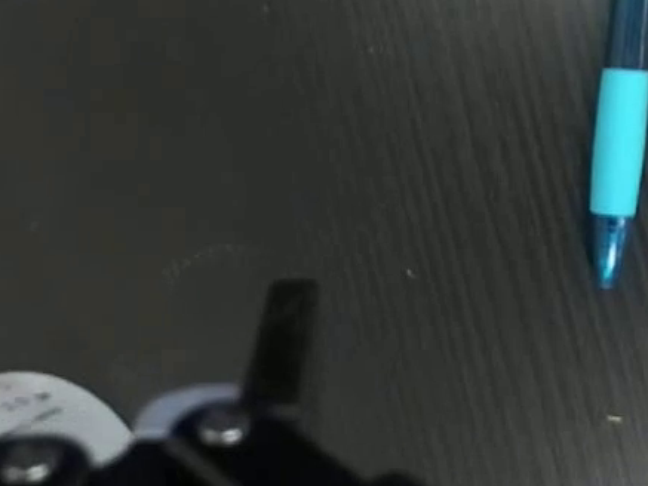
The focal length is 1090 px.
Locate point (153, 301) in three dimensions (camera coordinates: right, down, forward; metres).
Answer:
(-0.043, 0.015, 0.284)

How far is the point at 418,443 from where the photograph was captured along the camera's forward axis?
0.897 feet

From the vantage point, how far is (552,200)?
25.5cm

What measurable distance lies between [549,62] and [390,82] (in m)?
0.038

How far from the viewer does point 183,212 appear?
0.278 meters

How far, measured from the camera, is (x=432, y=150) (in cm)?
26.0

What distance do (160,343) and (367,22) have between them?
3.85 inches

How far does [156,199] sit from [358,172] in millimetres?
53

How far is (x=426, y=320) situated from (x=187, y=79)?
8.4cm

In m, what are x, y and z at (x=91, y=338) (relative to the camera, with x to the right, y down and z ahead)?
(-0.060, 0.025, 0.290)

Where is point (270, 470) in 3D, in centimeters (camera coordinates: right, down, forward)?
(-0.5, 2.2, 10.9)

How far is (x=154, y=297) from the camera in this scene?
0.284 metres

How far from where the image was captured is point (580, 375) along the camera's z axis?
261 millimetres

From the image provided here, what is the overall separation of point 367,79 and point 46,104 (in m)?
0.083

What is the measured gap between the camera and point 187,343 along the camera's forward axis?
28.4 centimetres

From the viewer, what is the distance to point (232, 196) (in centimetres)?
27.4

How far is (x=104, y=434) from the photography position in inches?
10.91
